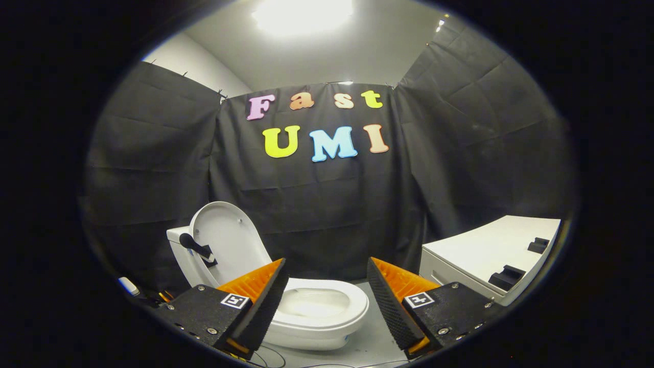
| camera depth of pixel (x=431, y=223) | 0.990 meters |
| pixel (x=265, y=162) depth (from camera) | 1.167 meters |
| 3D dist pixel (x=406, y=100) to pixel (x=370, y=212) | 1.139 meters |
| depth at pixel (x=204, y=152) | 1.053 meters |
